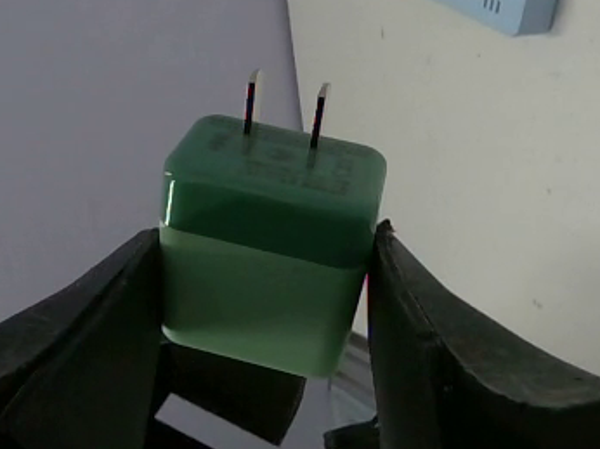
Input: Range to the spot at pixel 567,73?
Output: roughly 41.9 cm
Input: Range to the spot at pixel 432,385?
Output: roughly 7.9 cm
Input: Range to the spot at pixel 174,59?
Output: roughly 78.4 cm
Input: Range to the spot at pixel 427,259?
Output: roughly 61.3 cm
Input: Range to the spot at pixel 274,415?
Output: roughly 25.9 cm
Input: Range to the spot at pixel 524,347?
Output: roughly 8.8 cm
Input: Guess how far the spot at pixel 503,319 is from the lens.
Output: roughly 52.6 cm
